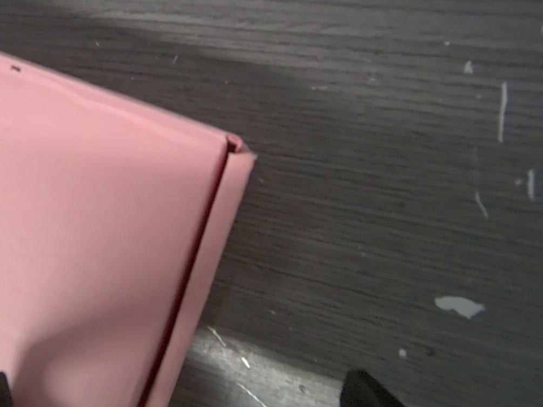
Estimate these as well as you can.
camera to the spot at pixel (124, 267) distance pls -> 88 mm
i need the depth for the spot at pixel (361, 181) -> 131 mm
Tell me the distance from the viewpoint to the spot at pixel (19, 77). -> 88 mm
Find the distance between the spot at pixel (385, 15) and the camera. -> 127 mm
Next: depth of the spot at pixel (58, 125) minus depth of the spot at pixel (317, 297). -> -46 mm
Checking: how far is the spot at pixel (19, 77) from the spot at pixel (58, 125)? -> 19 mm
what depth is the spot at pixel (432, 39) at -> 127 mm
